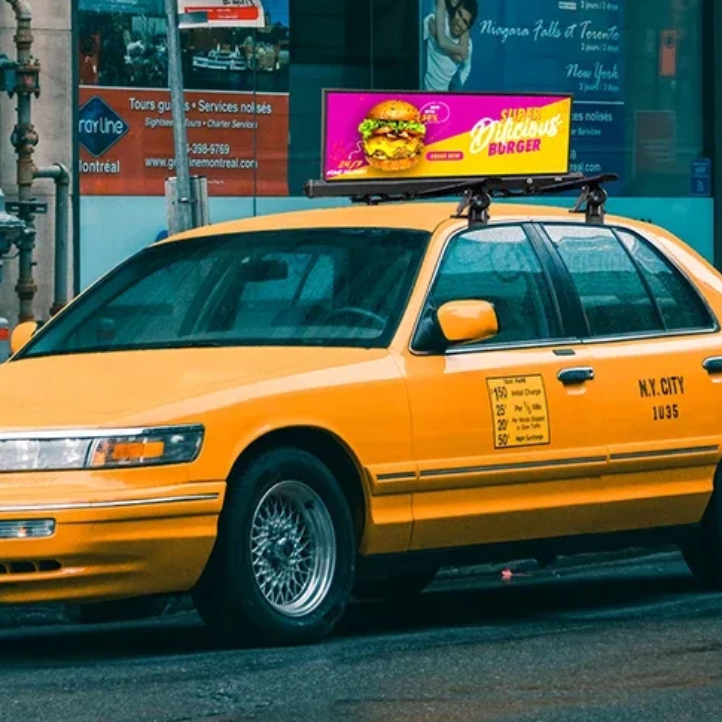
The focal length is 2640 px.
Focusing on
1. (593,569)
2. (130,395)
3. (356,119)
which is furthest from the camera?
(356,119)

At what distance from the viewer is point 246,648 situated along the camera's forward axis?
9.09m

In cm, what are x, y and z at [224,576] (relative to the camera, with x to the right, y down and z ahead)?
(-46, 73, 889)

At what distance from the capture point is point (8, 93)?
1712 cm

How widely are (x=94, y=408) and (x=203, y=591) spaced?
733 millimetres

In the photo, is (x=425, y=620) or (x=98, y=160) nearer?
(x=425, y=620)

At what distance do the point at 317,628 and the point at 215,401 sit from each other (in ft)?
3.09

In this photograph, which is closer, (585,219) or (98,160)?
(585,219)

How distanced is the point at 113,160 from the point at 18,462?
30.0 ft

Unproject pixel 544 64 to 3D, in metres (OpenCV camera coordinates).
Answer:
(1.39, -2.25, 20.06)

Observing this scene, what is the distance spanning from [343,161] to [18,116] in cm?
216

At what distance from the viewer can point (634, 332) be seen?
35.2 feet

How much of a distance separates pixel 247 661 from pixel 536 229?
2614 millimetres

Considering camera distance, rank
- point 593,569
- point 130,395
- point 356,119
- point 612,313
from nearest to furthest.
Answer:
point 130,395
point 612,313
point 593,569
point 356,119

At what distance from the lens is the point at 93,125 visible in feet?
57.6

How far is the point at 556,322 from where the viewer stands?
1036cm

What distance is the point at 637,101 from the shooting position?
821 inches

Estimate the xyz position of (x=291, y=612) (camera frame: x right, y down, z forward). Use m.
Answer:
(-0.24, 0.87, 9.15)

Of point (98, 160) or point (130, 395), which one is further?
point (98, 160)

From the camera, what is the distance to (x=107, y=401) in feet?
29.2

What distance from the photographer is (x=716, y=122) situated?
21.3 metres

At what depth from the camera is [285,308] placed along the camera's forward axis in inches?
390

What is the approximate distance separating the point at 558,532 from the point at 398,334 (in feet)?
3.80
